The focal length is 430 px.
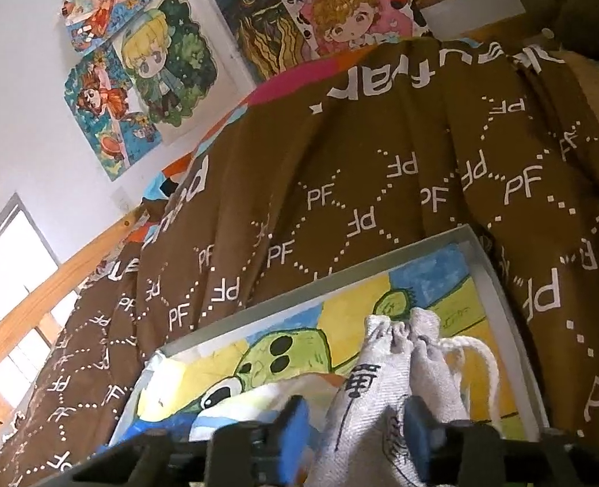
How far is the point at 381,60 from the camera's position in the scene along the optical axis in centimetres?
52.6

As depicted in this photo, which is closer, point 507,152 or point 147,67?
point 507,152

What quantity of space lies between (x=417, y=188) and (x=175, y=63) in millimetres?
860

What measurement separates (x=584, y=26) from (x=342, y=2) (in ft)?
1.85

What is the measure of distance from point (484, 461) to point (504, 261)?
0.22m

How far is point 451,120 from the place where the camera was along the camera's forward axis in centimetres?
39.4

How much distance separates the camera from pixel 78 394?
443 mm

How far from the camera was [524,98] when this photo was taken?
338mm

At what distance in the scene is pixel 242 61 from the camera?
96.6cm

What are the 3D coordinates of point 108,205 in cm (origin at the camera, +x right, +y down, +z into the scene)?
(-61.3, -13.7, 127.2)

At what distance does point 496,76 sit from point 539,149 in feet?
0.51

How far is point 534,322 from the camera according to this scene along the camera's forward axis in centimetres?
19.6

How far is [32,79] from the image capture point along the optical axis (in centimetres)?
114.9

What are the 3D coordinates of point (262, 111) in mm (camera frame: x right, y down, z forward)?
(-57, -191, 598)

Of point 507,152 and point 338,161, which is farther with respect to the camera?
point 338,161

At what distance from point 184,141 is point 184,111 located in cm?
8.2

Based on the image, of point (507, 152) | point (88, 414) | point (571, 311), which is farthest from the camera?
point (88, 414)

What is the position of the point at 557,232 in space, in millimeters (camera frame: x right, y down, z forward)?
(157, -11, 228)

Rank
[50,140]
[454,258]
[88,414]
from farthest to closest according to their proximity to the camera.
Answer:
[50,140] → [88,414] → [454,258]

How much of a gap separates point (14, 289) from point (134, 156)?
1.08 metres

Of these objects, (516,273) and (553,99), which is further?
(553,99)

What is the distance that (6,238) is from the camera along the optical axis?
1.53 meters

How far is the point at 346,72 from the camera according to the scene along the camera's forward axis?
537 millimetres
